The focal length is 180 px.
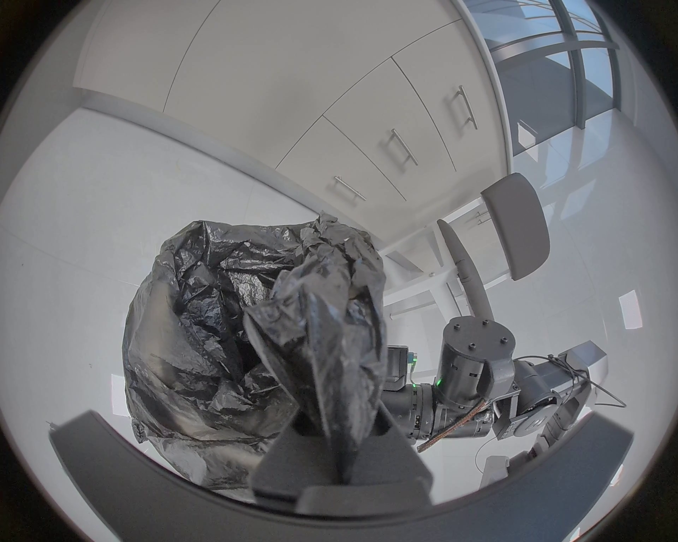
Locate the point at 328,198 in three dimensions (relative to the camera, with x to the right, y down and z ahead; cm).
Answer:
(-4.2, -26.8, 63.9)

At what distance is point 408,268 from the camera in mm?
1293

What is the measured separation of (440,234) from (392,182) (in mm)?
260

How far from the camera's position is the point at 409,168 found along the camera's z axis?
53.3 centimetres

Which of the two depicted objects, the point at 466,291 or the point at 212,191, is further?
the point at 212,191

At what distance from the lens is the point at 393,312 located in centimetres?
92.9

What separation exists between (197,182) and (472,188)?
97.4 cm

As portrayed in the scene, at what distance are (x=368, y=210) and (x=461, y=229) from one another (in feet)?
1.823

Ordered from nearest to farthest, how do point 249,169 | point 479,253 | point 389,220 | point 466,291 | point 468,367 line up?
point 468,367 → point 466,291 → point 249,169 → point 389,220 → point 479,253

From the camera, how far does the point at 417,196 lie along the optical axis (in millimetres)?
652

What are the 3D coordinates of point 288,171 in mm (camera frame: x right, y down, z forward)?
(-160, -312, 515)

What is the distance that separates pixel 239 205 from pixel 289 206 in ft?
0.673

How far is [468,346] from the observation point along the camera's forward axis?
104mm

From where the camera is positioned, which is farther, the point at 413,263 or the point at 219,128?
the point at 413,263

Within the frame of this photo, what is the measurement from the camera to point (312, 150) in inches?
18.12

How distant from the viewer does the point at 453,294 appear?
341 mm

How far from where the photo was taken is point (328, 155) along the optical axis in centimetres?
48.1

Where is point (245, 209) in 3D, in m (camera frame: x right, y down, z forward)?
(-0.285, -0.189, 0.499)

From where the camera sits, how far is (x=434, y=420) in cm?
11.9

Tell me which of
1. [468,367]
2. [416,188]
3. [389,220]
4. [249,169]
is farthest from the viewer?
[389,220]

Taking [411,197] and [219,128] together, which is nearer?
[219,128]

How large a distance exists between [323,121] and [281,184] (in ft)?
0.903

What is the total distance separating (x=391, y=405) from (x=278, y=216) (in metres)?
0.612
